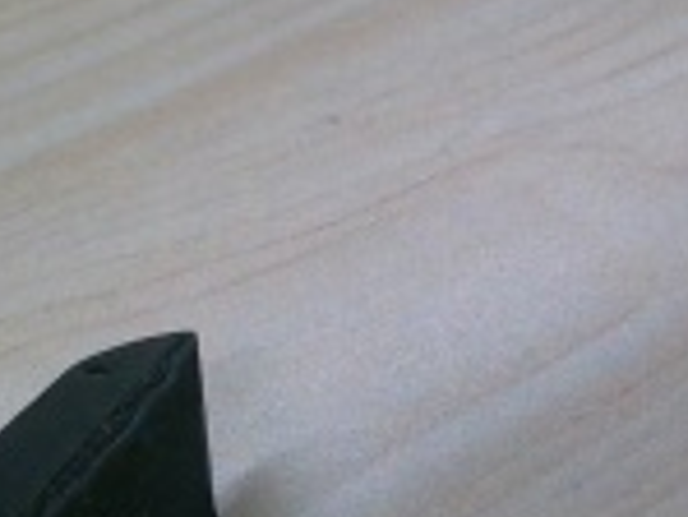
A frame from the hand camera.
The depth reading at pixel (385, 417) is 0.109 metres.
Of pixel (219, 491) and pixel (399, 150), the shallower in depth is pixel (219, 491).
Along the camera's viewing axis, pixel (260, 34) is 0.145 metres out.
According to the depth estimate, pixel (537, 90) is 0.133 metres from the camera.
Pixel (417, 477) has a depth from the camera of 0.105 metres.
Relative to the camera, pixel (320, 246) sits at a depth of 0.123 metres.
